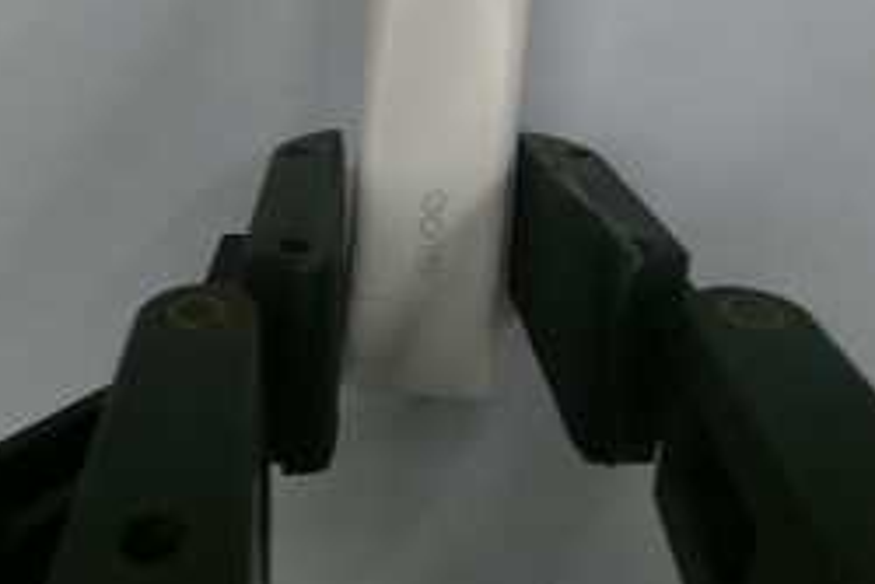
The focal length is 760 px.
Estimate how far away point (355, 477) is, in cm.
11.6
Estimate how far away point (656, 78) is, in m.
0.110
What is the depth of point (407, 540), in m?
0.116
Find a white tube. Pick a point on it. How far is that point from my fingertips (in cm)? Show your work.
Where the fingertips would meet: pixel (447, 232), depth ≈ 11.2 cm
White tube: pixel (449, 103), depth ≈ 9.3 cm
Ahead = object depth − fingertip depth = 9.3 − 11.2 = -1.9 cm
Right of the fingertips ≈ -0.2 cm
Down from the fingertips ≈ -1.7 cm
Distance = √(ahead² + right² + down²) = √((-1.9)² + (-0.2)² + (-1.7)²) = 2.6 cm
